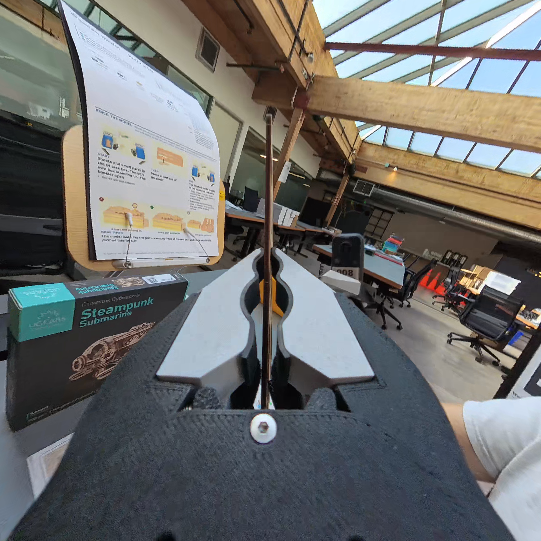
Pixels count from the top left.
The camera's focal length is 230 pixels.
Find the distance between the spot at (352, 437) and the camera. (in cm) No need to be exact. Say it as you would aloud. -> Five centimetres
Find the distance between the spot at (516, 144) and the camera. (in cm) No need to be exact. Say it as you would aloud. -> Three hundred twenty centimetres
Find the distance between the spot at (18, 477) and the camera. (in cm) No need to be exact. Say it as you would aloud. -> Twenty-three centimetres
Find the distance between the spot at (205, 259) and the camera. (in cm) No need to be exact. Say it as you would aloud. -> Fifty-six centimetres
